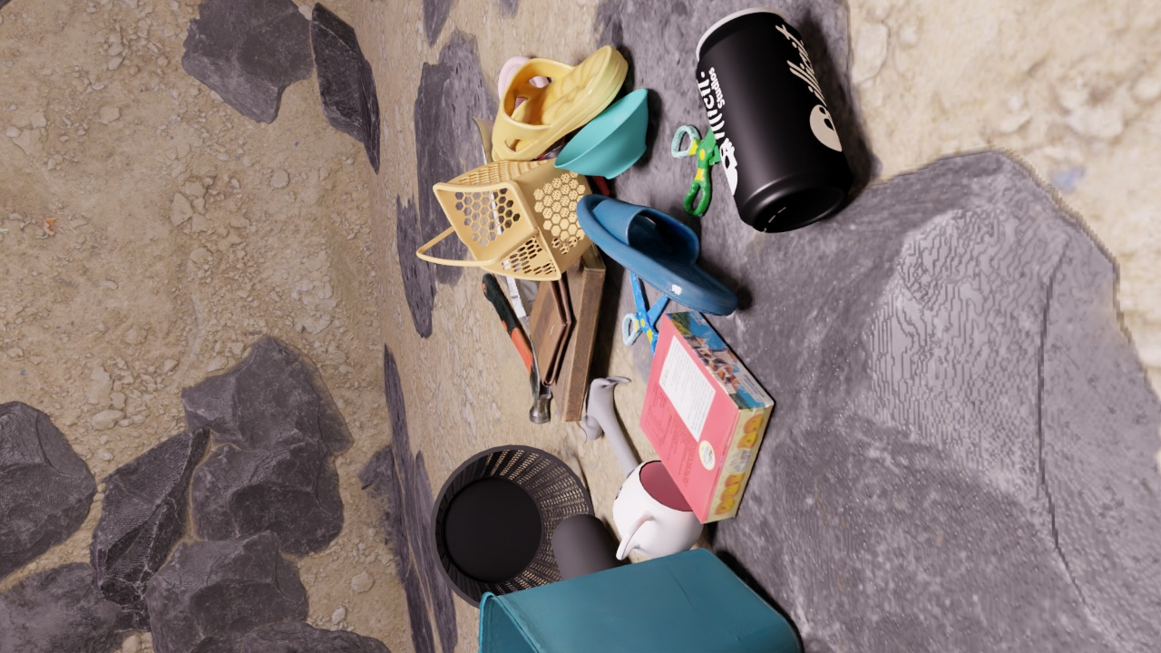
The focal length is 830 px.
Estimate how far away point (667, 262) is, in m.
0.74
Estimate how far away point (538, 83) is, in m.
1.10
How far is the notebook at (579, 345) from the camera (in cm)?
101.4
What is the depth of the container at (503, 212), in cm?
95.1
